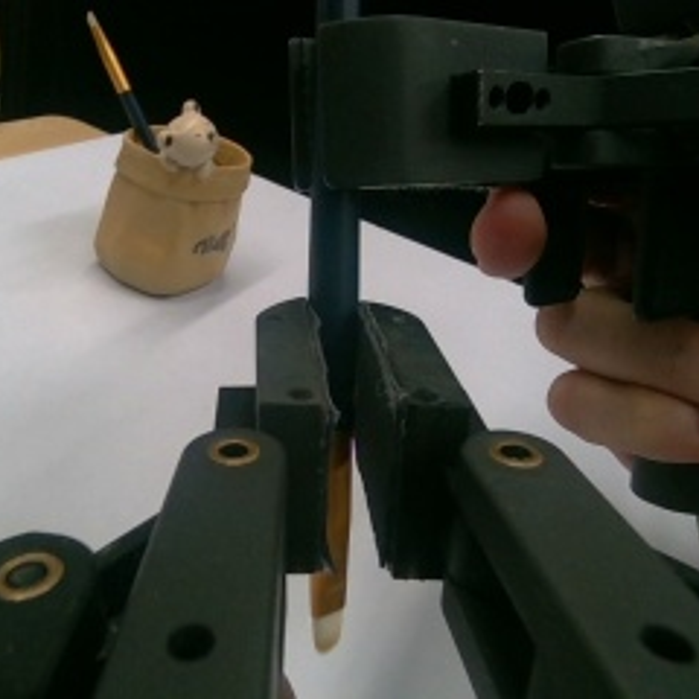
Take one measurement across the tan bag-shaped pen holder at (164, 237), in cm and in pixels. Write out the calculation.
Actual size ≈ 7.5 cm
Opposite edges: (104, 198), (235, 227)
Apparent size = √((235 − 104)² + (227 − 198)²) = 134 px
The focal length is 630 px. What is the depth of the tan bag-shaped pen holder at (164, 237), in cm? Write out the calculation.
Distance = focal length × actual size / apparent size = 630 × 7.5 / 134 = 35.3 cm
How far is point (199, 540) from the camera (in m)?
0.059
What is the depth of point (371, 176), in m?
0.094
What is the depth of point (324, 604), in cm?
10.3
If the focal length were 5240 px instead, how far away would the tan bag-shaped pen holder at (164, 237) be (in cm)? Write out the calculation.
Distance = focal length × actual size / apparent size = 5240 × 7.5 / 134 = 293.3 cm
